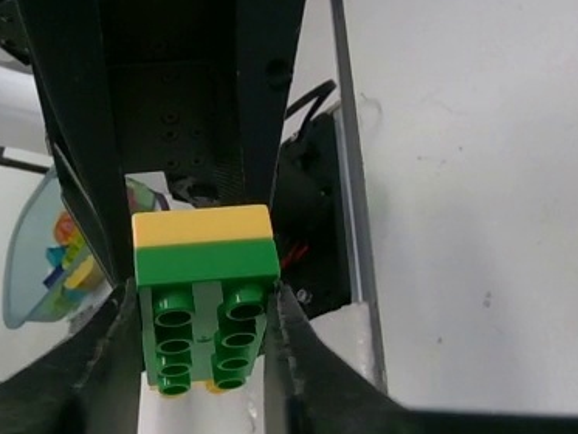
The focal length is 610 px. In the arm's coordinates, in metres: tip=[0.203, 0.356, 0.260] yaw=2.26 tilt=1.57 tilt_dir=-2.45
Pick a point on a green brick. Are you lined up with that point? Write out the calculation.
Green brick: at (203, 313)
Spot straight below the gripper: (208, 294)
Offset right in the picture ≈ 0.001 m
Offset up in the picture ≈ -0.006 m
Picture right, in the arm's axes = (cos(yaw), sin(yaw)) = (cos(2.26), sin(2.26)) = (-0.636, 0.772)
Picture up, in the arm's axes = (-sin(yaw), cos(yaw)) = (-0.772, -0.636)
Move = offset right × picture right + offset up × picture up = 0.001 × (-0.636, 0.772) + (-0.006) × (-0.772, -0.636) = (0.004, 0.005) m
Target = tip + move = (0.203, 0.356) + (0.004, 0.005) = (0.207, 0.361) m
Length of the move = √(0.004² + 0.005²) = 0.006 m
Lined up (within 0.02 m)? 0.006 < 0.02, so yes
